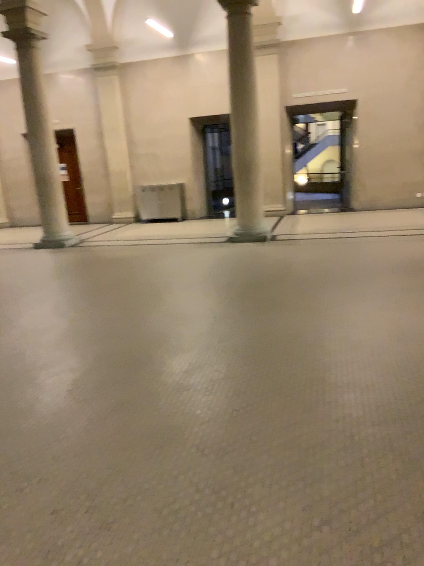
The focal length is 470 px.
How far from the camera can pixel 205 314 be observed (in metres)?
4.88

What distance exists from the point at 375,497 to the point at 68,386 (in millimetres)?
2237

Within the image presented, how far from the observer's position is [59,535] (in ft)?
6.77

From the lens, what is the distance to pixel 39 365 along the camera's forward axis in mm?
3898

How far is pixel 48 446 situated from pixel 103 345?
1551mm

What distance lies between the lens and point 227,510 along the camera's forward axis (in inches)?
83.8

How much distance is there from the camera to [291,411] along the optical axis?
2.92m

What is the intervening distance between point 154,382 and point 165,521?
1.40 m

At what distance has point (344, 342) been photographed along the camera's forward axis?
3.90 m

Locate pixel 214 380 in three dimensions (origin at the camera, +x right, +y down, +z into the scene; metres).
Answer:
(0.02, 0.75, 3.41)

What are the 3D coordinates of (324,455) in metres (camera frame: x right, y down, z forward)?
(0.59, 0.93, 2.47)

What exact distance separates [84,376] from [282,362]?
153 centimetres

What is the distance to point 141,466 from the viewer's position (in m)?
2.49

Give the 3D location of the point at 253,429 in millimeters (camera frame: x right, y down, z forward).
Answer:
(251, 888, 2758)

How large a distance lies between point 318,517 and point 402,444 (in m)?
0.74

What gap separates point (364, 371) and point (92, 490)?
2.01 m

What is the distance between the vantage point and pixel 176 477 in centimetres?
238

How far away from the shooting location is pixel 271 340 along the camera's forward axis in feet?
13.3
